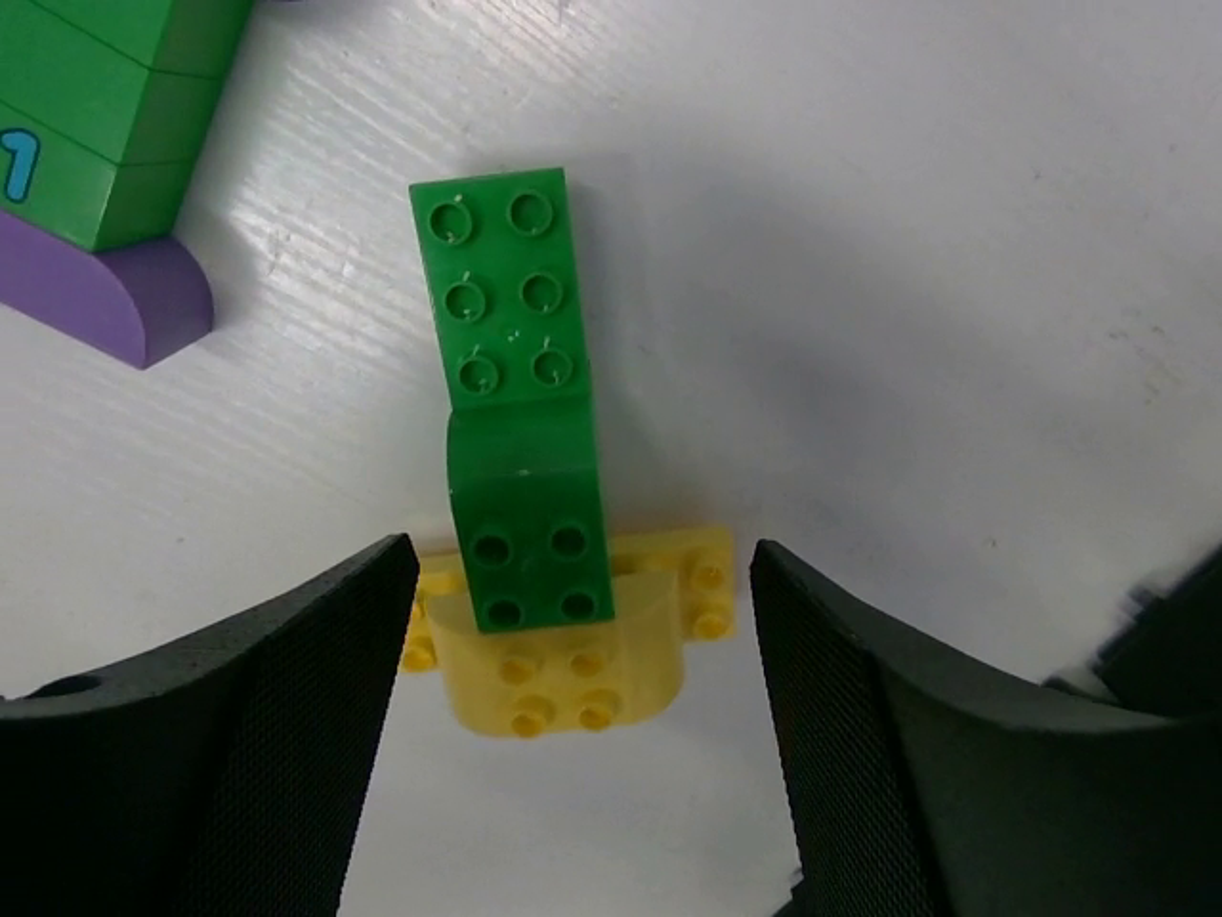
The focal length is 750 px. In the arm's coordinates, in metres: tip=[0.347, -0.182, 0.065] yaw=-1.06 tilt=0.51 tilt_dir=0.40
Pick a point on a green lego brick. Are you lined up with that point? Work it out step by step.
Green lego brick: pixel (138, 115)
Where the gripper would land: (578, 531)
Error right in the image ~ -0.082 m
Error up in the image ~ 0.080 m
Image right, in the arm's axes = (cos(yaw), sin(yaw)) = (cos(-1.06), sin(-1.06)) = (0.489, -0.872)
Image up, in the arm's axes = (-sin(yaw), cos(yaw)) = (0.872, 0.489)
Move = error right * image right + error up * image up = -0.082 * (0.489, -0.872) + 0.080 * (0.872, 0.489) = (0.030, 0.111) m
Goal = tip + move = (0.347, -0.182) + (0.030, 0.111) = (0.377, -0.071) m
Length of the move = sqrt(0.030**2 + 0.111**2) = 0.115 m
Lined up (within 0.02 m)? 0.115 >= 0.02, so no
